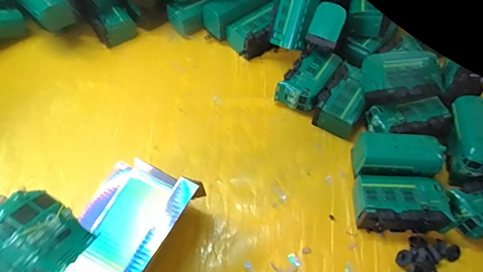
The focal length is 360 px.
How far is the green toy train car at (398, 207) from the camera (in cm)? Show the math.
Edge pixels: (353, 202), (449, 203)
Real size ≈ 10.4 cm
Apparent size = sqrt((449 - 353)^2 + (203 - 202)^2) = 96 px
Distance = focal length * real size / apparent size = 360 * 10.4 / 96 = 39.0 cm
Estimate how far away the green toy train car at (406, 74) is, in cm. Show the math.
Edge pixels: (360, 81), (440, 70)
Real size ≈ 9.8 cm
Apparent size = sqrt((440 - 360)^2 + (81 - 70)^2) = 81 px
Distance = focal length * real size / apparent size = 360 * 9.8 / 81 = 43.6 cm
